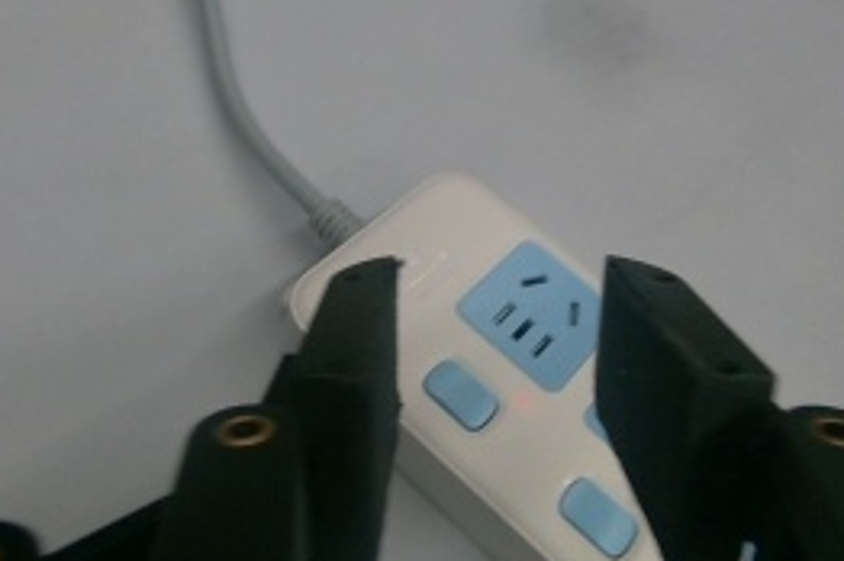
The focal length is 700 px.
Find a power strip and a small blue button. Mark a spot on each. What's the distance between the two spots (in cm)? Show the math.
Power strip: at (507, 456), depth ~ 16.3 cm
Small blue button: at (591, 511), depth ~ 16.0 cm
Offset across the image ~ 2.2 cm
Depth offset = 16.3 - 16.0 = 0.3 cm
Straight-line distance = sqrt(offset across the image**2 + depth offset**2) = sqrt(2.2**2 + 0.3**2) = 2.2 cm
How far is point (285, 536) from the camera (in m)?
0.058
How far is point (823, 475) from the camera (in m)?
0.063
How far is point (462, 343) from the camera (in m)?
0.176
